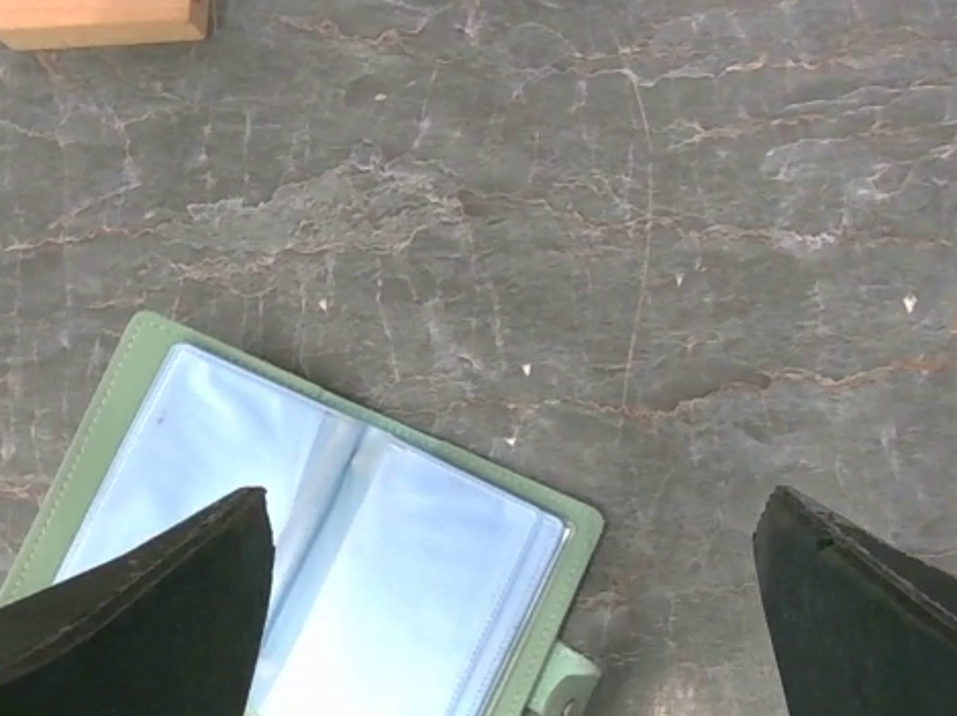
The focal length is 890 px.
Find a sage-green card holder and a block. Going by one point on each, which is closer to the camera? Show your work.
Sage-green card holder: pixel (433, 549), depth ≈ 27.0 cm
Block: pixel (115, 3), depth ≈ 30.5 cm
Comparison: 27.0 < 30.5
Closer to the camera: sage-green card holder
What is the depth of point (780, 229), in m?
0.29
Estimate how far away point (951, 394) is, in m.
0.27
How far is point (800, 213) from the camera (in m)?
0.29
